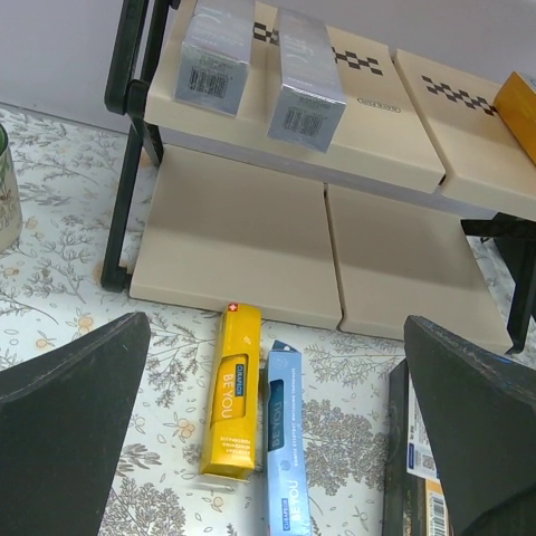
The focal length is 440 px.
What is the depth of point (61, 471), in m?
0.09
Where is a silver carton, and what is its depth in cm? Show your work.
Position in the image: (214, 64)
Opposite edges: (182, 48), (250, 59)
Size in the image = √((250 - 182)² + (59 - 48)²) = 69 px
Real size ≈ 4.1 cm
Distance from the camera = focal length × real size / size in the image = 440 × 4.1 / 69 = 26.1 cm
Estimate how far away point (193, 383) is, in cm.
41.6
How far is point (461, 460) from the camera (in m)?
0.10
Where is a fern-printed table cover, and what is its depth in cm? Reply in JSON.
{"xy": [38, 296], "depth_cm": 42.3}
